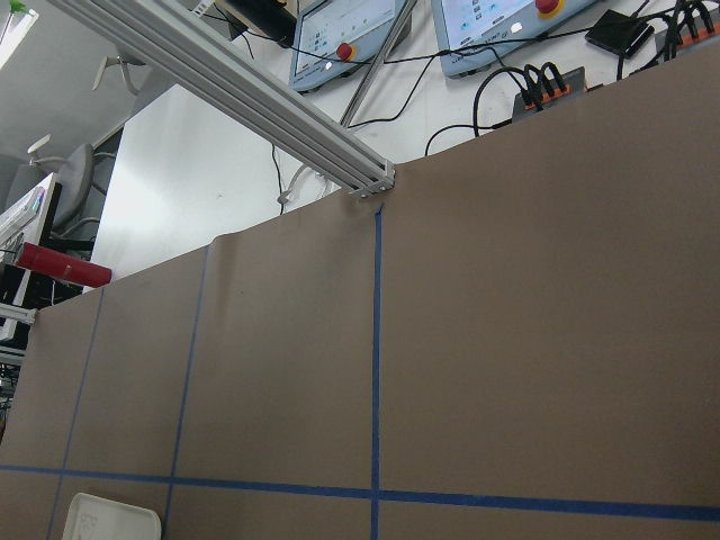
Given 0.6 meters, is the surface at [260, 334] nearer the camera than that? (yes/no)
No.

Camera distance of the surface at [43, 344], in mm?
1320 millimeters.

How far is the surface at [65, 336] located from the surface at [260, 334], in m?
0.728 meters.

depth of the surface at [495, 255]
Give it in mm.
556 millimeters.

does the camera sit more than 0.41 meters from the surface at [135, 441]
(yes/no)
Yes.

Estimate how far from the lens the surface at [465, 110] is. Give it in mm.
782 millimeters.

